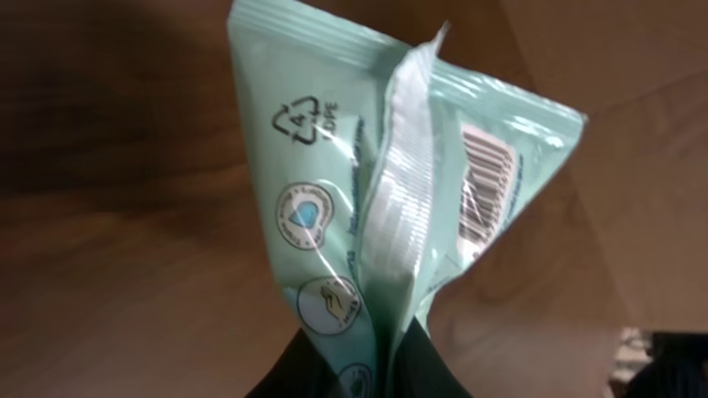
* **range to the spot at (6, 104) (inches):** 7.2
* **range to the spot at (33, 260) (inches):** 6.9
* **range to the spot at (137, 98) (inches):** 8.8
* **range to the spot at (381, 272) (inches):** 3.0
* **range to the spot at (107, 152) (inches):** 8.1
